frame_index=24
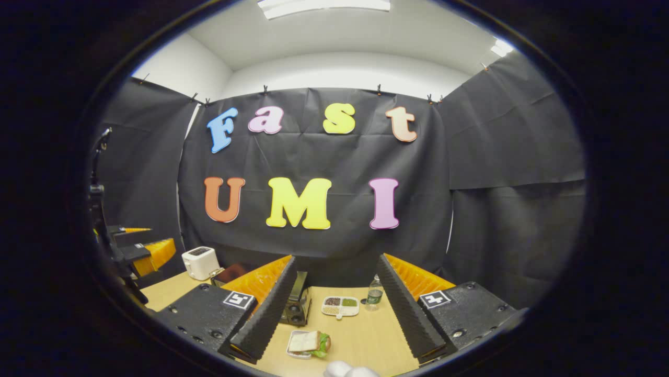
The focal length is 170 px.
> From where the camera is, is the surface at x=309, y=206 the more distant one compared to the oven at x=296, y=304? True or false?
true
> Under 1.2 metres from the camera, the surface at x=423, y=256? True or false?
true
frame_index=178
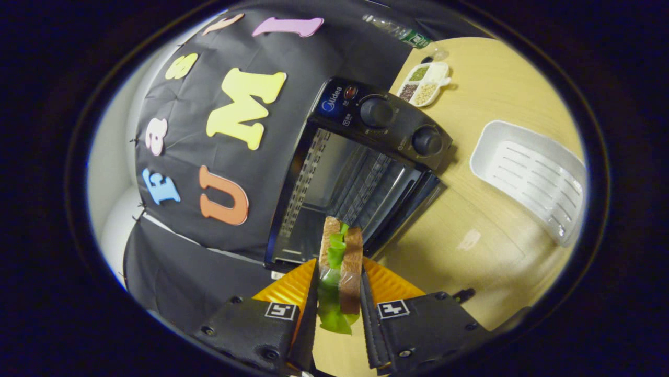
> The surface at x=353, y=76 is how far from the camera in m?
0.447 metres
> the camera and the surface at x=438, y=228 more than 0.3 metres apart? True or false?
false
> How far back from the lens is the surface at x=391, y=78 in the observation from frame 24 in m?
0.989 metres
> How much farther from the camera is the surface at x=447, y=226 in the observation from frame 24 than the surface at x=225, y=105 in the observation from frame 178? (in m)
0.354 metres
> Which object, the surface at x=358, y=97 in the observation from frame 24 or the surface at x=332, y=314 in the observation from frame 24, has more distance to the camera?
the surface at x=358, y=97 in the observation from frame 24
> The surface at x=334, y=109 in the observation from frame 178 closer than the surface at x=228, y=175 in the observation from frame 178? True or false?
true
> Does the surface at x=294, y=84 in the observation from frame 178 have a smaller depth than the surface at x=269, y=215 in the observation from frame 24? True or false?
true
